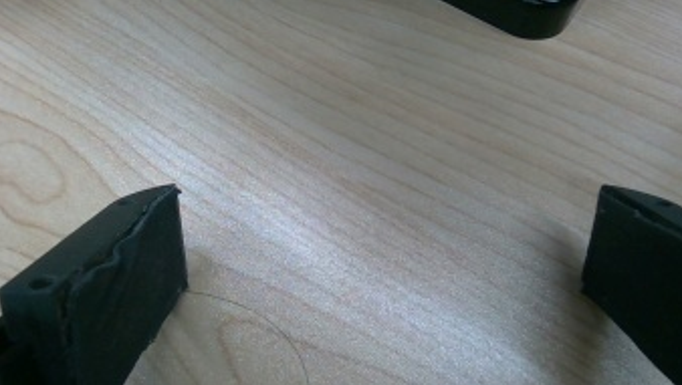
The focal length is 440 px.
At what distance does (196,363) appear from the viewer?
92 millimetres

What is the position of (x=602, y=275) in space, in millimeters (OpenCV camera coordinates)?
(49, 15, 82)

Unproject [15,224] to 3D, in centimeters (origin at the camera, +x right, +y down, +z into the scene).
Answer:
(-7.8, 0.8, 10.5)

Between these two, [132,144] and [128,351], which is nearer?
[128,351]

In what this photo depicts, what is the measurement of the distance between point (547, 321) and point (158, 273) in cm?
7.9

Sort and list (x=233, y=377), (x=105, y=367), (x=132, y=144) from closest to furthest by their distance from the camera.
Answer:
(x=105, y=367) → (x=233, y=377) → (x=132, y=144)

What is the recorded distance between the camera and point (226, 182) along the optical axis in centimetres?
10.9

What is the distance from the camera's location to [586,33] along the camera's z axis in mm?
128

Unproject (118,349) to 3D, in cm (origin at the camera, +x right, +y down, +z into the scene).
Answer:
(-3.3, 2.3, 6.6)

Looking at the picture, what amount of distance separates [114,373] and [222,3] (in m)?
0.112

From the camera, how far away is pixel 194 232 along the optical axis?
0.104 meters

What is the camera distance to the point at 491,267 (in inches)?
3.89

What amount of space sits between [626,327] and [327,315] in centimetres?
5.6

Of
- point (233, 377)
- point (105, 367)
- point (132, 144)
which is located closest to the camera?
point (105, 367)

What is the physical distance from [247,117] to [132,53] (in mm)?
43

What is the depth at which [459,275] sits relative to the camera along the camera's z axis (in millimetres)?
98

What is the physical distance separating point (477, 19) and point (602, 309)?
88mm

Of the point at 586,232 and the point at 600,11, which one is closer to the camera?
the point at 586,232

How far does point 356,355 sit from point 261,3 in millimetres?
107

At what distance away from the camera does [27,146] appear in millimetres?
114

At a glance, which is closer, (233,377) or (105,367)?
(105,367)

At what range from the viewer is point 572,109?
0.116m

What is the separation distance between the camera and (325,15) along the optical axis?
0.133 m
